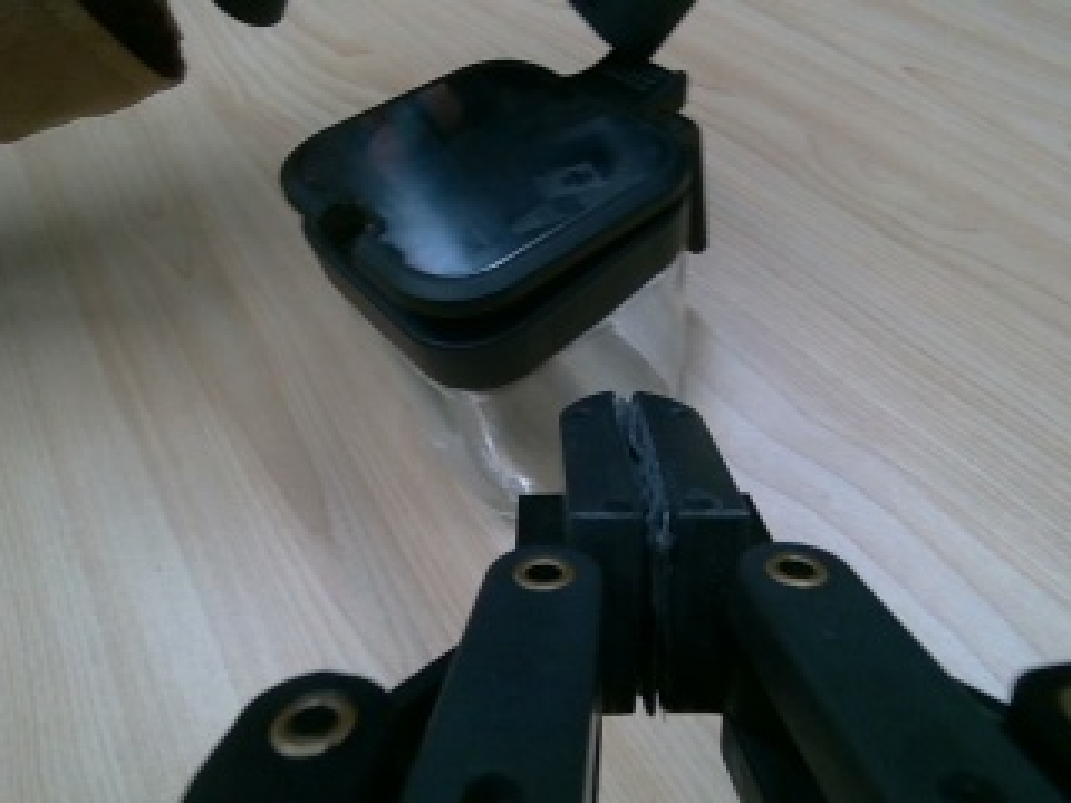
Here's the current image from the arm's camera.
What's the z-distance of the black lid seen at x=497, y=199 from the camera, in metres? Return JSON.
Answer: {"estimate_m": 0.153}
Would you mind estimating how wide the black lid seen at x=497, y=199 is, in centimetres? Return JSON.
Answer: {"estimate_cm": 8.6}
